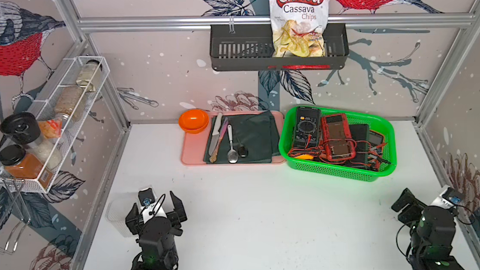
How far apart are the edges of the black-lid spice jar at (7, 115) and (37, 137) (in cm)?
7.9
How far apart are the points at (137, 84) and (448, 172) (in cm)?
118.3
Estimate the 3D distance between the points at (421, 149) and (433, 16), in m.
0.458
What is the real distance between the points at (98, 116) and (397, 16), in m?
1.054
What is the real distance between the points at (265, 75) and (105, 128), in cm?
62.5
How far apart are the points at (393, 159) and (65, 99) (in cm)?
95.7
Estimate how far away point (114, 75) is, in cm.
112.2
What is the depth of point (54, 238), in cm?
86.9
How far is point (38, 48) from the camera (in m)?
0.822
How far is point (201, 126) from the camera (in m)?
1.146
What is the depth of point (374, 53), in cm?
108.6
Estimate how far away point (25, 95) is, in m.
0.775
